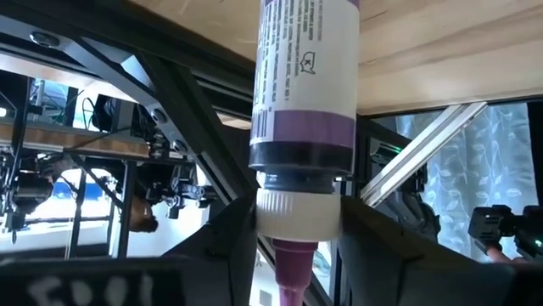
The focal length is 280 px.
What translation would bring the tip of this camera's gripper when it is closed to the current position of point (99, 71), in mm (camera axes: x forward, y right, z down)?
(22, -94, -60)

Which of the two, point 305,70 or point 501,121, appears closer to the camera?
point 305,70

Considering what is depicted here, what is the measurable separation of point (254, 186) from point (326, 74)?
10.7 cm

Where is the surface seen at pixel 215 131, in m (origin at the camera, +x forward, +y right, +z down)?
(0.162, -0.034, -0.014)

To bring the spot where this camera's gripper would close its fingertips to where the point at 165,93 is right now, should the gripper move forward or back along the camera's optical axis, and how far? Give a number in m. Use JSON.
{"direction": "forward", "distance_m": 0.032}

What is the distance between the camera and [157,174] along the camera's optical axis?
4.315ft

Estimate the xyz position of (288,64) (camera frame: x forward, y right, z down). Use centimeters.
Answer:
(8.9, 0.5, -3.0)

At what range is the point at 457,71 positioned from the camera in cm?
18.0

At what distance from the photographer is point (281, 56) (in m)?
0.090

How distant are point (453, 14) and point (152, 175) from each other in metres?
1.373

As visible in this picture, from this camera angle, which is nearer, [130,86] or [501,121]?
[130,86]

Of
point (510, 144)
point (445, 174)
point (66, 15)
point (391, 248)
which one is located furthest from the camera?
point (445, 174)

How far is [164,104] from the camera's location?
0.463 ft

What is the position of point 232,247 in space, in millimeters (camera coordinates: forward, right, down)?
(62, -9, 21)

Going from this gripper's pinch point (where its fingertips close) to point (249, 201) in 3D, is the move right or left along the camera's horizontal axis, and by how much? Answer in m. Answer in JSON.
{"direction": "left", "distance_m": 0.019}

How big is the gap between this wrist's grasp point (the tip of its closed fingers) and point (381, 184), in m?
0.196

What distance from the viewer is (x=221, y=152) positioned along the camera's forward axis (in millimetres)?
166

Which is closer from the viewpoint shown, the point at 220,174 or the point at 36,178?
the point at 220,174

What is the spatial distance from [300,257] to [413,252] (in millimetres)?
37

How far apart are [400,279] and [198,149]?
122mm

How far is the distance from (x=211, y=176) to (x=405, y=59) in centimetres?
13.9

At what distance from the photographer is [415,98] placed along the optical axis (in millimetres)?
236

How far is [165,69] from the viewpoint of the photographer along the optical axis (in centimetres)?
14.2

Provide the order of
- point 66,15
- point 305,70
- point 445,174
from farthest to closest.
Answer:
point 445,174
point 66,15
point 305,70

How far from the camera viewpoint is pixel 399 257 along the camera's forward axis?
0.062 meters

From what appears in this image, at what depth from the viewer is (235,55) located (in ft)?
0.582

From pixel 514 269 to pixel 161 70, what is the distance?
149mm
